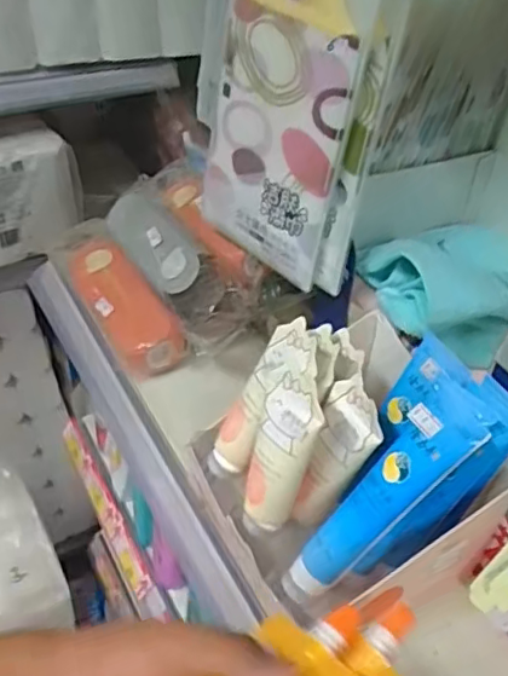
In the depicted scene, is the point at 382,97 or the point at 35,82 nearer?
the point at 382,97

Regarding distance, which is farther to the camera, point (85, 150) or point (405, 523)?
point (85, 150)

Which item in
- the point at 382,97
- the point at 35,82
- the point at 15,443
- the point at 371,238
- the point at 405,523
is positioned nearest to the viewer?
the point at 405,523

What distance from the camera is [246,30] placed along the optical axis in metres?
0.516

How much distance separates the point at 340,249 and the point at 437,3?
0.634 feet

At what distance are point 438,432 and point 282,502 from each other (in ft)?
0.376

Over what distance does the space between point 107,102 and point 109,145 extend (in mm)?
149

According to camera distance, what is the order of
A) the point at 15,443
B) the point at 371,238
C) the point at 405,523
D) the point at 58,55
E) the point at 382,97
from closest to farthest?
1. the point at 405,523
2. the point at 382,97
3. the point at 371,238
4. the point at 58,55
5. the point at 15,443

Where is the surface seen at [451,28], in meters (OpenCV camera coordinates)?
(0.145, -0.228, 0.489)

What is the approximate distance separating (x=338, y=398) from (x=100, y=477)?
555mm

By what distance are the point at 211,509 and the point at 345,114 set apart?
0.316m

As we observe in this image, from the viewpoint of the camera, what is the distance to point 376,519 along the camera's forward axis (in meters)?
0.416

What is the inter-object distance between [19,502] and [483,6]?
0.945 meters

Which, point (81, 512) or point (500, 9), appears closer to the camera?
point (500, 9)

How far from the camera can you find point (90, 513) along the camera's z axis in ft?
4.831

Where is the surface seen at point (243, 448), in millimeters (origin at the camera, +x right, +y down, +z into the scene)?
(-7, 79, 493)

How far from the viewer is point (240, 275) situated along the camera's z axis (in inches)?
25.85

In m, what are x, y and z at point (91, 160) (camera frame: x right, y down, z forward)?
(-0.283, -0.311, 1.204)

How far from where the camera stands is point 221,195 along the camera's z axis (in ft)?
2.025

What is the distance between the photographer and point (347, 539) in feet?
1.398

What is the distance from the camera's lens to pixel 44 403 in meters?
1.313

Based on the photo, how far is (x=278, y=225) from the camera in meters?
0.571

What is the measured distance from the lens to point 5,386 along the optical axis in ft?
4.184
